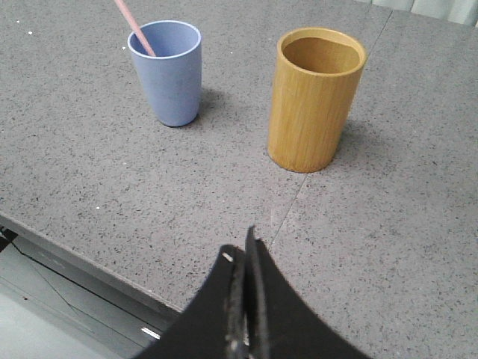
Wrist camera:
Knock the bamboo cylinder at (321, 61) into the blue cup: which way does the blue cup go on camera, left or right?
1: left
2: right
1
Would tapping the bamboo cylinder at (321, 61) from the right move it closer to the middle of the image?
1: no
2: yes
2
